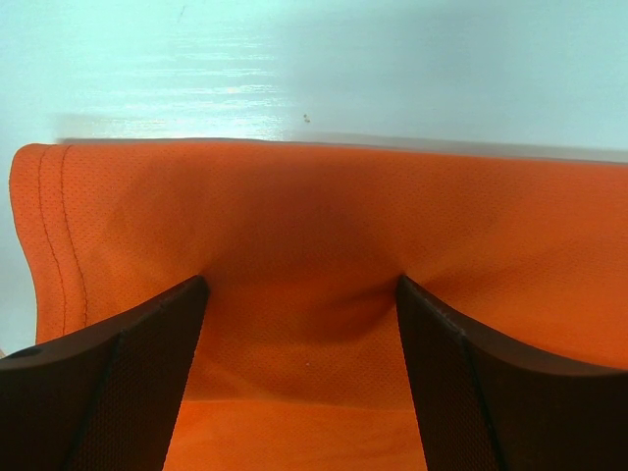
viewer distance to the spot at pixel (353, 164) = 5.3 in
farther from camera (the spot at pixel (386, 456) vs the spot at pixel (498, 122)) = the spot at pixel (386, 456)
the spot at pixel (253, 418) depth estimate = 6.6 in
distance from camera to the spot at pixel (617, 161) = 5.4 in
